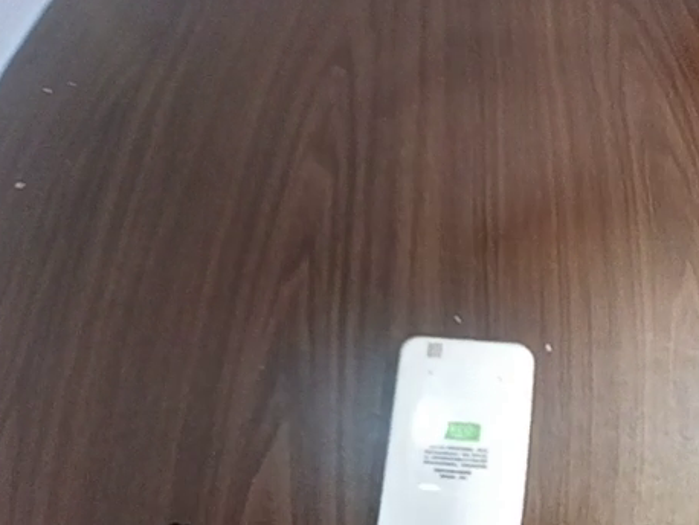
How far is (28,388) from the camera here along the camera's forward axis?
270 millimetres

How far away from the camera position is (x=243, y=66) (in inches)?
13.45

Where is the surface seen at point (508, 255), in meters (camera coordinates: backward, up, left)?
(-0.231, 0.004, -0.074)

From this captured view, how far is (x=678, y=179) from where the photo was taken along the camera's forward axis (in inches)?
8.89

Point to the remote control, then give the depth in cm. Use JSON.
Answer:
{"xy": [450, 502], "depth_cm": 17.5}

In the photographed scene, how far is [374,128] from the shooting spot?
0.285 meters

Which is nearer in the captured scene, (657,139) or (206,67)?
(657,139)

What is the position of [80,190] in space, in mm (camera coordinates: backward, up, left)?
(-331, 53, 192)

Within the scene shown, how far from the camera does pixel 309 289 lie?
0.818 ft

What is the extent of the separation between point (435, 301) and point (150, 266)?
163mm

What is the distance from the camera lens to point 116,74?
387 mm

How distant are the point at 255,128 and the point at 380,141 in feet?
0.269

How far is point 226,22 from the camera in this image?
376 mm

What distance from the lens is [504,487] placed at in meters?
0.172

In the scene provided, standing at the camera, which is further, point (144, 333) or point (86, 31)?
point (86, 31)

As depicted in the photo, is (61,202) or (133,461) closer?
(133,461)

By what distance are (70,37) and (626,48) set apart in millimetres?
504

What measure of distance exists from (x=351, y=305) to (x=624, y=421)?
13.3 cm
